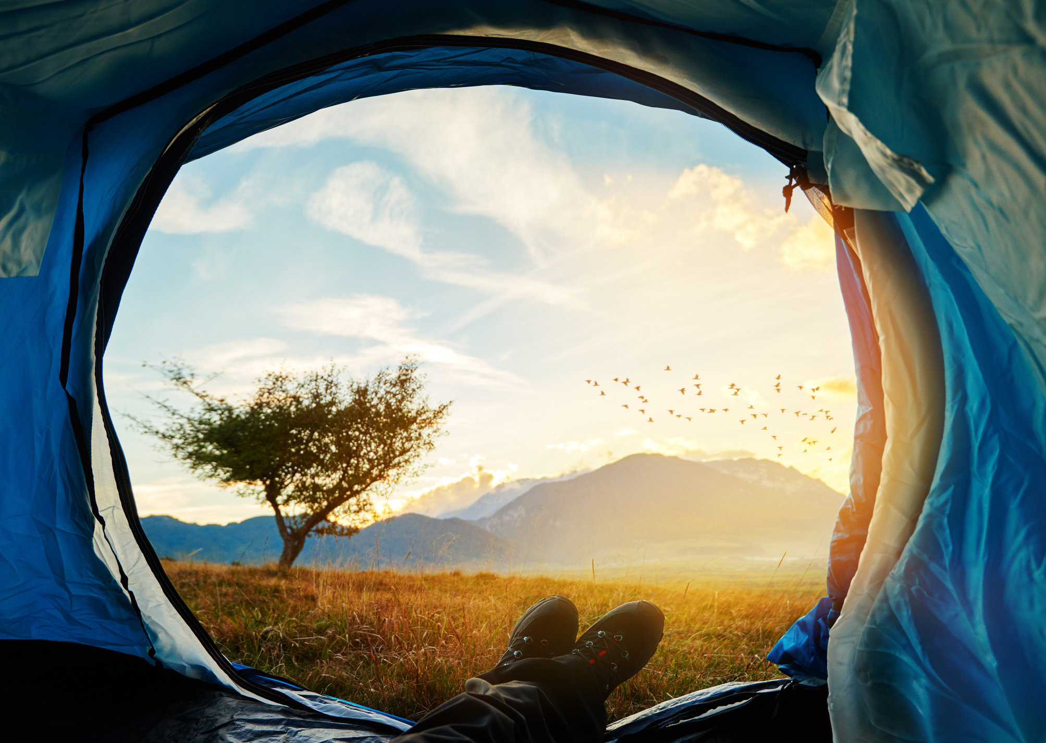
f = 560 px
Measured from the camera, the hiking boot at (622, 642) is 124.0 centimeters away.
